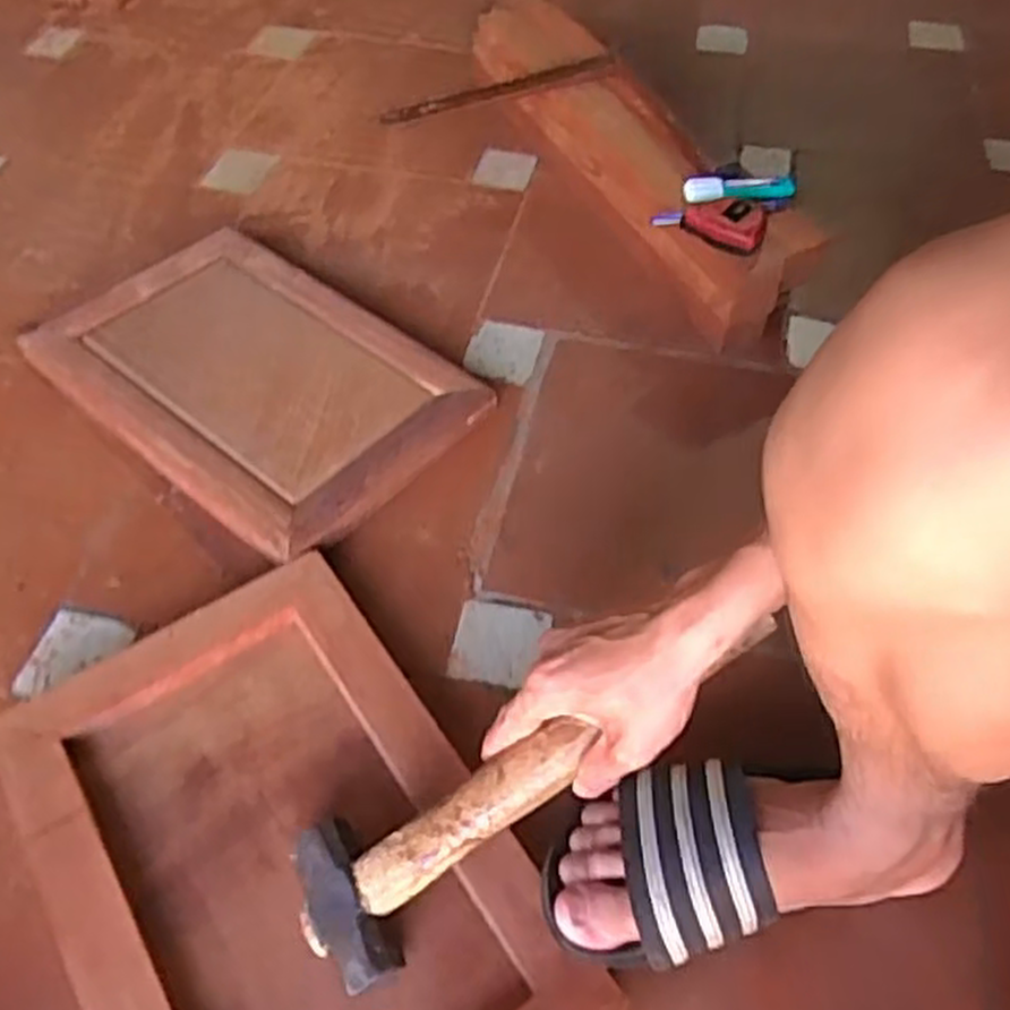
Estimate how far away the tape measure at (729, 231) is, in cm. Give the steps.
Edges: (680, 216), (766, 233)
True size parallel to the image plane ~ 8.0 cm
Size in the image = sqrt((766 - 680)**2 + (233 - 216)**2) = 88 px
Focal length ~ 900 px
Distance from the camera = focal length * true size / size in the image = 900 * 8.0 / 88 = 81.8 cm
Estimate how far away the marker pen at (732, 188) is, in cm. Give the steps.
Edges: (681, 190), (796, 186)
True size parallel to the image plane ~ 11.1 cm
Size in the image = sqrt((796 - 681)**2 + (190 - 186)**2) = 115 px
Distance from the camera = focal length * true size / size in the image = 900 * 11.1 / 115 = 86.9 cm
